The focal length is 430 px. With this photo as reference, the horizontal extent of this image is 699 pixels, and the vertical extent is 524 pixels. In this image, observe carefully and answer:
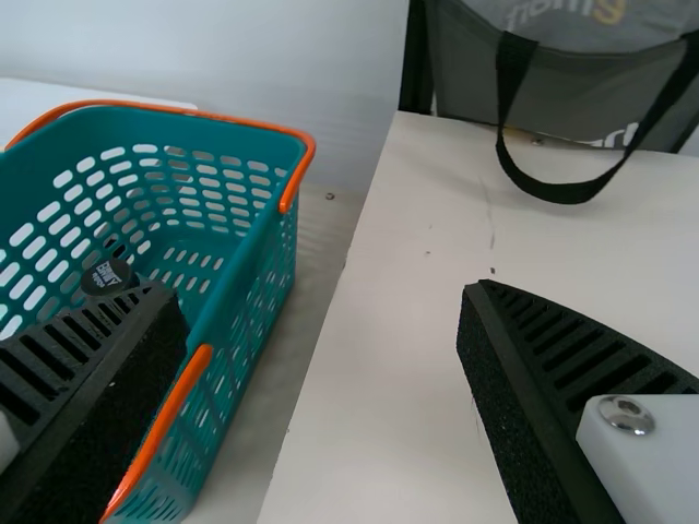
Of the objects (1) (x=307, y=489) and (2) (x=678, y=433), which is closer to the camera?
(2) (x=678, y=433)

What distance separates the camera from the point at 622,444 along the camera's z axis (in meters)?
0.060

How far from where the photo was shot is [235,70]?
73.8 centimetres

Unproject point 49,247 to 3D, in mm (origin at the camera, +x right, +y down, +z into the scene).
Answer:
(-301, -8, 423)

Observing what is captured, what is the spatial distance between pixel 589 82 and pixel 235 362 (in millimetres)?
365

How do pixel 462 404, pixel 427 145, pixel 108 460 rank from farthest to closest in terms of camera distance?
1. pixel 427 145
2. pixel 462 404
3. pixel 108 460

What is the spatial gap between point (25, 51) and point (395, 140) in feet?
2.624

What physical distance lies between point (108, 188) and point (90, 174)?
0.029 meters

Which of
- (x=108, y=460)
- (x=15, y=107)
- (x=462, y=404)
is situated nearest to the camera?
(x=108, y=460)

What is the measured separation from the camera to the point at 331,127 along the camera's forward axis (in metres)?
0.777

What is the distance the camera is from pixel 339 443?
28.3 centimetres

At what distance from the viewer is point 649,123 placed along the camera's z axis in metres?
0.299

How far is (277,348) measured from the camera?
48.2 centimetres

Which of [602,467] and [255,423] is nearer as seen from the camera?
[602,467]

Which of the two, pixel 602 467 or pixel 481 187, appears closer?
pixel 602 467

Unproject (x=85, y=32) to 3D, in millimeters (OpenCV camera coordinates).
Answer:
(-473, -400, 754)

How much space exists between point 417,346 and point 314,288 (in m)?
0.230

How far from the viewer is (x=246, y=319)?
0.358 meters

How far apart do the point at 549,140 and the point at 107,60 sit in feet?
2.562

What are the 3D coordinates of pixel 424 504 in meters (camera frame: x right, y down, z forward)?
(0.046, 0.154, 0.261)

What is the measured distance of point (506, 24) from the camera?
517mm

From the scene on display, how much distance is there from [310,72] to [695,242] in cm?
57.8

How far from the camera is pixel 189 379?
0.804 ft
